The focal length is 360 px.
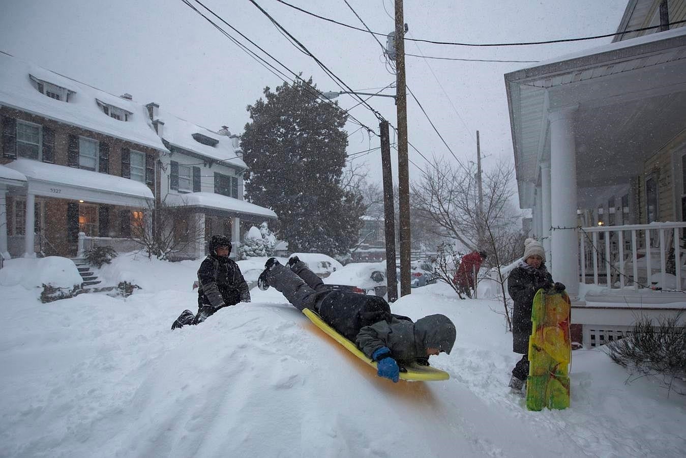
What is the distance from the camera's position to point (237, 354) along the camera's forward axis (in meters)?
2.18

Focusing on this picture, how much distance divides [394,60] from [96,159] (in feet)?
44.7

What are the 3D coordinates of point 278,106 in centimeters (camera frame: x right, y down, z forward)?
(-435, -833, 2431)

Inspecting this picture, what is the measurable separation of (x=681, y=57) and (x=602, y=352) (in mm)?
3720

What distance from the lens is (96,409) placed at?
246cm

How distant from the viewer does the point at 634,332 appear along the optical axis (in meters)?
3.82

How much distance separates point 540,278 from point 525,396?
1.18m

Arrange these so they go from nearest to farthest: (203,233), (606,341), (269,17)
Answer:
1. (606,341)
2. (269,17)
3. (203,233)

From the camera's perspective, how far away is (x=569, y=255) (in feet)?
16.5

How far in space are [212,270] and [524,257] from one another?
141 inches

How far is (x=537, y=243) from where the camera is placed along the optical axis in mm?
3826

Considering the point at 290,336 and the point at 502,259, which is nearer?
the point at 290,336

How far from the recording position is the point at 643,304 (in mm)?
4590

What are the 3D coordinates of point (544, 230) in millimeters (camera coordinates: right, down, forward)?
(5625, 50, 10008)

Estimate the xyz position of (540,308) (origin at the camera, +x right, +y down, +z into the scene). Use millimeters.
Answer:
(1868, 754, 3393)

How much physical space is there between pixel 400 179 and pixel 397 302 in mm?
2727

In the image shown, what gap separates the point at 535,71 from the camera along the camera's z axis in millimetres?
4727

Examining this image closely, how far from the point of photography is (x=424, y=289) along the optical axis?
9508mm

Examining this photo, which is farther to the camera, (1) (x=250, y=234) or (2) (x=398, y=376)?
(1) (x=250, y=234)

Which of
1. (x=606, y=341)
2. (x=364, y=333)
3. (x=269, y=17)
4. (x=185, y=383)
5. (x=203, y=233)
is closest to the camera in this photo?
(x=185, y=383)

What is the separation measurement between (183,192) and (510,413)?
19557 mm

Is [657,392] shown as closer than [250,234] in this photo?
Yes

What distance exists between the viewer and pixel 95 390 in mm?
2854
